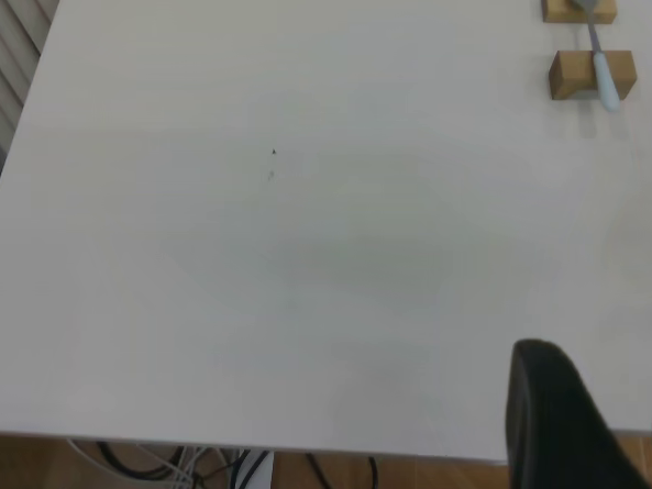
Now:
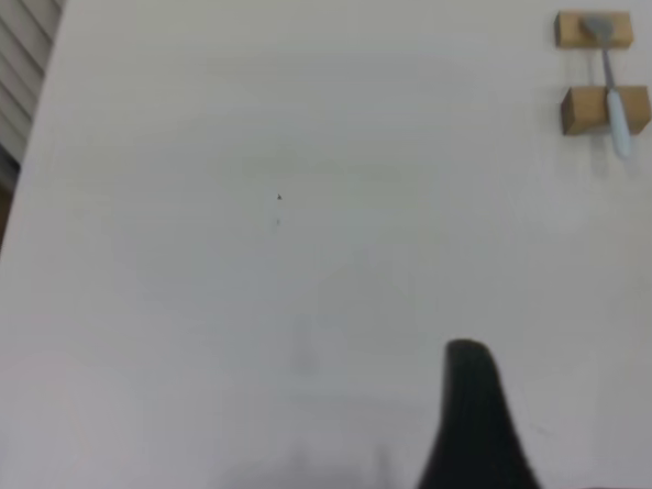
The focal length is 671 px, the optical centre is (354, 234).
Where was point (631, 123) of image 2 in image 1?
[617, 82]
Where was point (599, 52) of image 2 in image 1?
[585, 25]
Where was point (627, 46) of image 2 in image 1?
[611, 20]
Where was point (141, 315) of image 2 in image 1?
[128, 256]
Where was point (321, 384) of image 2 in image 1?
[309, 324]
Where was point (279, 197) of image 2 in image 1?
[272, 151]
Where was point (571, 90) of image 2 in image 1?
[558, 54]
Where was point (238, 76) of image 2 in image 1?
[235, 38]
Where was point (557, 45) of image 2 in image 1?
[544, 19]
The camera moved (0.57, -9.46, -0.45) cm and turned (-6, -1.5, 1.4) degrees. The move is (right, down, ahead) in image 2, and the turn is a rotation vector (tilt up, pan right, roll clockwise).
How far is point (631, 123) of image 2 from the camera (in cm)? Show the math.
Match in image 1: (617, 82)
Lens distortion: small
Without the rotation = (617, 82) rotated by (6, 1.5, -1.4) degrees = (641, -3)
Parallax in y = -3 − 123 = -126 px
Pixels from centre = -3 − 234 = -237 px
Depth = (focal length × move down − pixels from centre × move ahead) / parallax = (671 × (-9.46) − (-237) × (-0.45)) / (-126) = (-6347.66 − 106.65) / (-126) = -6454.31 / (-126) = 51.2 cm
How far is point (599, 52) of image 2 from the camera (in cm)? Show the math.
Match in image 1: (585, 25)
Lens distortion: small
Without the rotation = (585, 25) rotated by (6, 1.5, -1.4) degrees = (608, -64)
Parallax in y = -64 − 52 = -116 px
Pixels from centre = -64 − 234 = -298 px
Depth = (focal length × move down − pixels from centre × move ahead) / parallax = (671 × (-9.46) − (-298) × (-0.45)) / (-116) = (-6347.66 − 134.1) / (-116) = -6481.76 / (-116) = 55.9 cm
